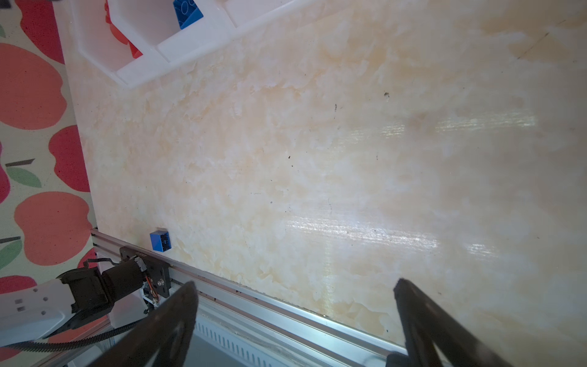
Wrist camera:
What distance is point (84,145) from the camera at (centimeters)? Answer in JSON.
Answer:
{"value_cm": 54.6}
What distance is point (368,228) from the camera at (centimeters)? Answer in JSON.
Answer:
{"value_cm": 20.1}
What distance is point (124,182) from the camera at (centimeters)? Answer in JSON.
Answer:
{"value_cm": 45.8}
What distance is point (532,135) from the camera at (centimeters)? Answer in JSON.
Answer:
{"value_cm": 13.7}
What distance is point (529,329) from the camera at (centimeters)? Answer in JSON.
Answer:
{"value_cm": 15.2}
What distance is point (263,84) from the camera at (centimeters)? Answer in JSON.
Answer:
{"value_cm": 23.7}
